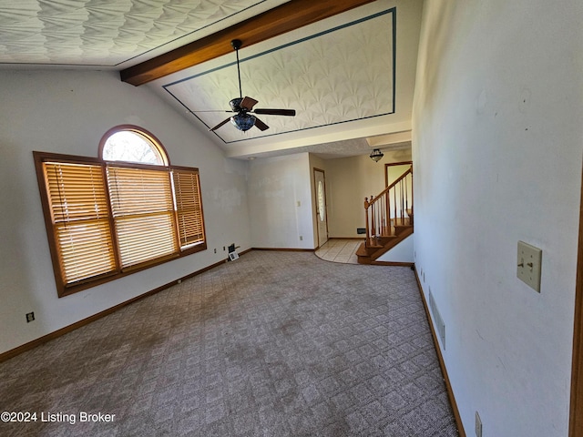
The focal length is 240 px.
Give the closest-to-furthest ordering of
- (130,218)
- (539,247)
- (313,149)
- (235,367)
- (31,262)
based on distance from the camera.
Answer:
(539,247) → (235,367) → (31,262) → (130,218) → (313,149)

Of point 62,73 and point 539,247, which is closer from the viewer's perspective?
point 539,247

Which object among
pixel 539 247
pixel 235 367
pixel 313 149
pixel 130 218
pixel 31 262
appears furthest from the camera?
pixel 313 149

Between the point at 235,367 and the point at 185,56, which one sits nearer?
the point at 235,367

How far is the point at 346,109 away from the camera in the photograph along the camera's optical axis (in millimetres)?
4102

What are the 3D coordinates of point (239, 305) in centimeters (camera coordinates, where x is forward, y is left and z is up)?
(337, 74, -123)

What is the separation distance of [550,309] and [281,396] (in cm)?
175

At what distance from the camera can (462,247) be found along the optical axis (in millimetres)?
1346

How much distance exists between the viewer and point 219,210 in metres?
5.59

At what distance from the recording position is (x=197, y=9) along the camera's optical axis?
224 cm

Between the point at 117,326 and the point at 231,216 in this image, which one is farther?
the point at 231,216

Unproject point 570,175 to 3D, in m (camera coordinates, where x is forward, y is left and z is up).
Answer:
(0.52, -0.61, 0.09)

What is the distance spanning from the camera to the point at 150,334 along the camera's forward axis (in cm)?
276

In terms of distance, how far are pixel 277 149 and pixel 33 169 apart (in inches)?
152

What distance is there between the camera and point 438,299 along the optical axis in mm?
2055

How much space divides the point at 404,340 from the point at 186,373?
2.02 meters

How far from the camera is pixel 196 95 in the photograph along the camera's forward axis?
13.5ft

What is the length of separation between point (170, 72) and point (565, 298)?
172 inches

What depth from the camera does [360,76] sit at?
344 centimetres

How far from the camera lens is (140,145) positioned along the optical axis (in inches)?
156

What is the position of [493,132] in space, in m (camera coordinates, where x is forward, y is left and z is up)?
(0.89, -0.75, 0.32)

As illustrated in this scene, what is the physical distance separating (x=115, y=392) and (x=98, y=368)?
50 centimetres

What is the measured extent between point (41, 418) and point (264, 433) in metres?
1.68
